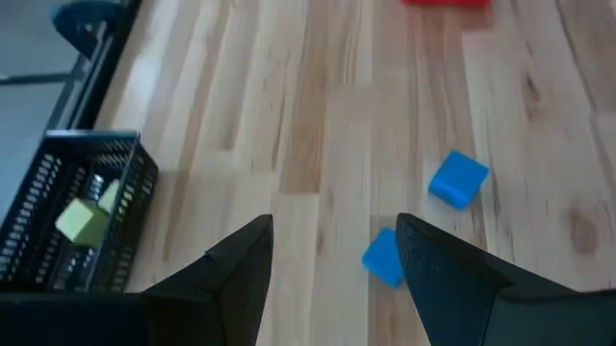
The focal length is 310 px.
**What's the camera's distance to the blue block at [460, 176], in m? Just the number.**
0.229

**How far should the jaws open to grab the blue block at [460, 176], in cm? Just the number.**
3.0

